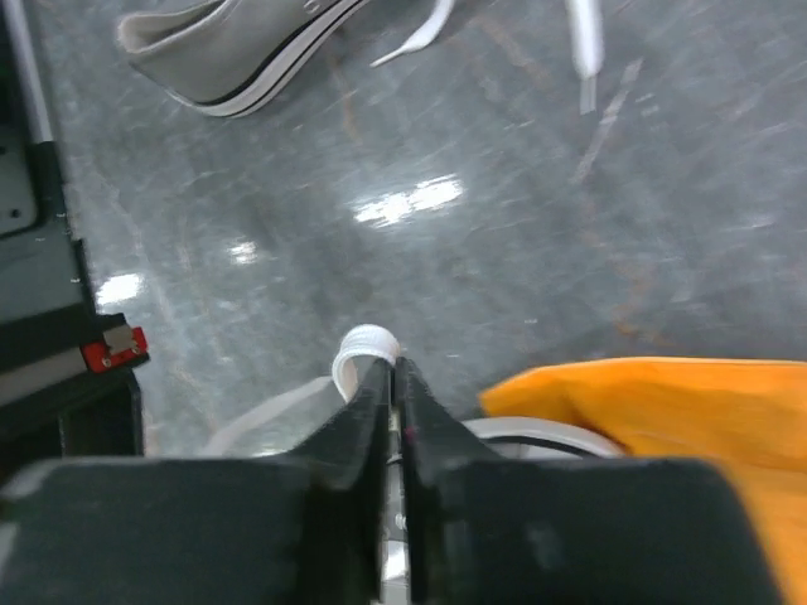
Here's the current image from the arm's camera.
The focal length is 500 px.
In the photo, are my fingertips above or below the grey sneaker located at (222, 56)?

below

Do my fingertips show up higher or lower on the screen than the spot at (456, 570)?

higher

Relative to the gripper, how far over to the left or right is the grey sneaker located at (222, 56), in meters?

left by 0.082 m

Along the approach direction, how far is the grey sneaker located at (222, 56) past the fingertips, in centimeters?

16.1 cm

